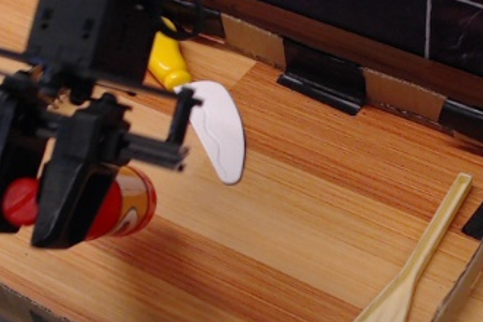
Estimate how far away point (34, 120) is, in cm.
32.2
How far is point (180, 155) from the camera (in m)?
0.32
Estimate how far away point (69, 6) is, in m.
0.32
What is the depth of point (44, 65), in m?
0.31
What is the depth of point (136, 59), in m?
0.34
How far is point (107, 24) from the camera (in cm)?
31.5
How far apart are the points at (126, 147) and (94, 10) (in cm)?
4.9
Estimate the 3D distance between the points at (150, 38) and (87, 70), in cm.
4.4
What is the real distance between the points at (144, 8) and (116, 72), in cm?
2.8
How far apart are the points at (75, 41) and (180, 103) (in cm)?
4.3
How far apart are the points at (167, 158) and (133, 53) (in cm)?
5.3
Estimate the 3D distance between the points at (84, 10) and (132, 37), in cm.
2.6
